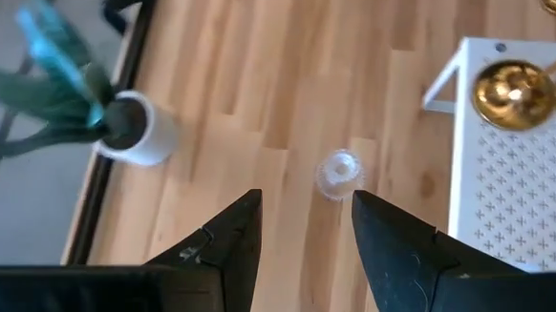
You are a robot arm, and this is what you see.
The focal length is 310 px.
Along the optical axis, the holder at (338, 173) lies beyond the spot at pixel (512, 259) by 10.5 centimeters.
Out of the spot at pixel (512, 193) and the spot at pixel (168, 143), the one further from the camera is the spot at pixel (168, 143).
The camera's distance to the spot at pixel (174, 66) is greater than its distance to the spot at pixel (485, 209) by 26.0 centimeters.
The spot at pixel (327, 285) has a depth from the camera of 40.7 centimeters.
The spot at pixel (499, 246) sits 24.9 centimeters from the camera.
